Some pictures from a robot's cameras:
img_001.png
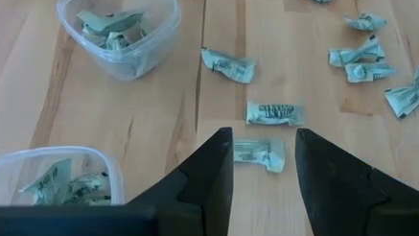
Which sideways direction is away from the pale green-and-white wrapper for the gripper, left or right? Left
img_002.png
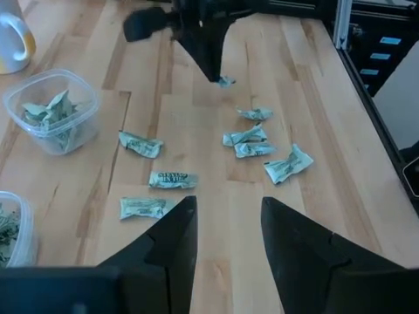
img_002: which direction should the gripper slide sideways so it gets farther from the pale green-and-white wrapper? Left
